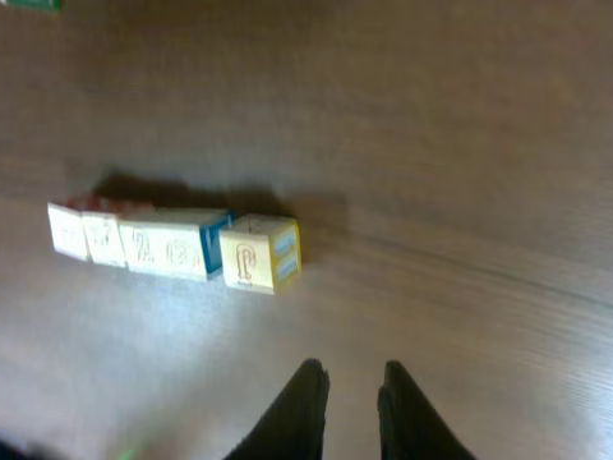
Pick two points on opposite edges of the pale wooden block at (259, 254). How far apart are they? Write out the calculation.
True size ≈ 4.2 cm
Endpoints: (222, 254), (300, 254)
Size in pixels = 300 - 222 = 78 px
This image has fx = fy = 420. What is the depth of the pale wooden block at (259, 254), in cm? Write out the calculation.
Distance from the camera = focal length × true size / size in pixels = 420 × 4.2 / 78 = 22.6 cm
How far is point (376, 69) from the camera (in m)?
0.189
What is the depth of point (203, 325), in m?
0.284
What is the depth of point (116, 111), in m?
0.253
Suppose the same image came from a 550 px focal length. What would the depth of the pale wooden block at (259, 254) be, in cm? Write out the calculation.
Distance from the camera = focal length × true size / size in pixels = 550 × 4.2 / 78 = 29.6 cm
